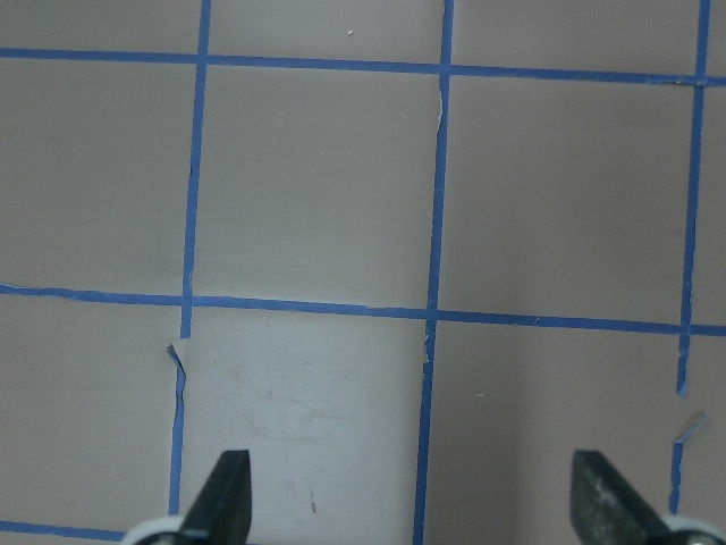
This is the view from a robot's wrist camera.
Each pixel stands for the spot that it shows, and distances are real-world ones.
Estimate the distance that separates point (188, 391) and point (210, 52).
13.2 inches
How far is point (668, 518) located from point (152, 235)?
22.5 inches
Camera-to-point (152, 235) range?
20.6 inches
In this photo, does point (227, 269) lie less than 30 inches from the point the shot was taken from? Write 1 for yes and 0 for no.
1
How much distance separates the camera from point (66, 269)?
20.7 inches
